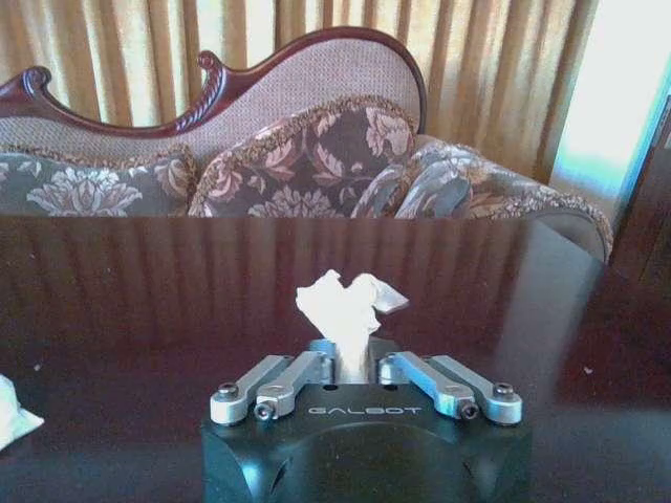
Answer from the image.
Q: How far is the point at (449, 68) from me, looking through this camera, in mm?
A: About 2064 mm.
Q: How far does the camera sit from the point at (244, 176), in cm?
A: About 129.4 cm.
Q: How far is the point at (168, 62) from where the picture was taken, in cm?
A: About 185.5 cm.
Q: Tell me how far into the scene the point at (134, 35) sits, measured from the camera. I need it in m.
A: About 1.787 m.
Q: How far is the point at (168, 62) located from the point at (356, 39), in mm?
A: About 938 mm.
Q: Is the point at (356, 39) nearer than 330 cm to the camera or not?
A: Yes.
